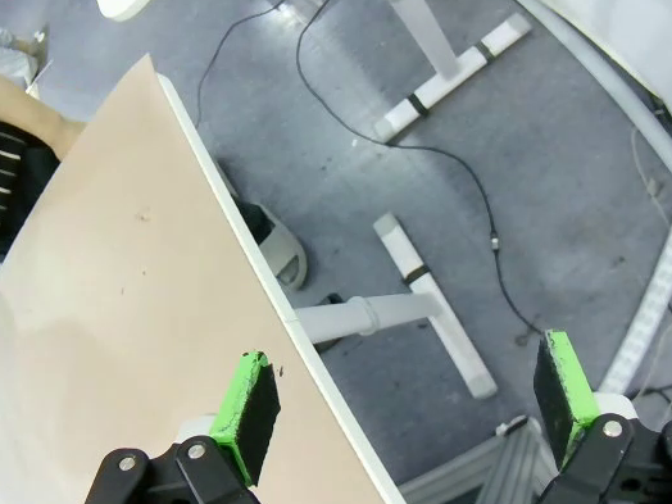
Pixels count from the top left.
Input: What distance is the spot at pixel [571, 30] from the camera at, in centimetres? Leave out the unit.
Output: 90.5
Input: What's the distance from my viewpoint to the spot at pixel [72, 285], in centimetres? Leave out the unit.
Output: 39.3
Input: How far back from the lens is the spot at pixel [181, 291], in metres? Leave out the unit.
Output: 0.331
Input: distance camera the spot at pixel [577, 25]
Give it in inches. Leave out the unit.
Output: 34.4
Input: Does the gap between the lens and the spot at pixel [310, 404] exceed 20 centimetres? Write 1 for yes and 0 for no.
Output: 1
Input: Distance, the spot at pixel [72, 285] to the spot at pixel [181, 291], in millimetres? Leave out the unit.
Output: 150
